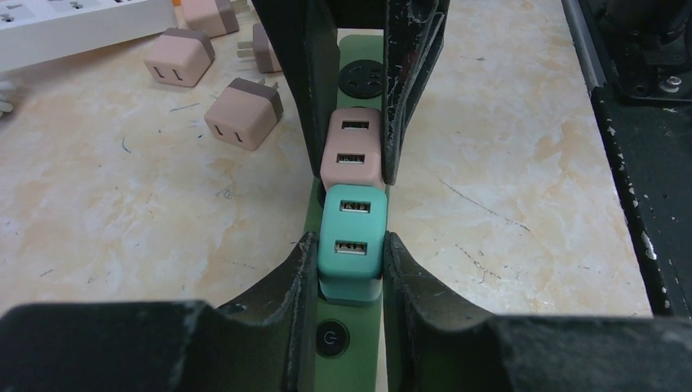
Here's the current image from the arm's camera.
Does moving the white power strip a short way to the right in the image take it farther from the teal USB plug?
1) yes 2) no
2)

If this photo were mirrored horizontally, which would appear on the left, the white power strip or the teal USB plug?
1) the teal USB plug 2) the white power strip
1)

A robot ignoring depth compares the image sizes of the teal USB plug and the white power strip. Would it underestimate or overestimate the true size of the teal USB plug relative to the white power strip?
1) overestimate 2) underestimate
1)

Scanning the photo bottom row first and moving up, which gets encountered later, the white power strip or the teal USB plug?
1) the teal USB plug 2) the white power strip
2)

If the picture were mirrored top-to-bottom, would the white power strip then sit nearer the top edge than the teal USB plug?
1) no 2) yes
1)

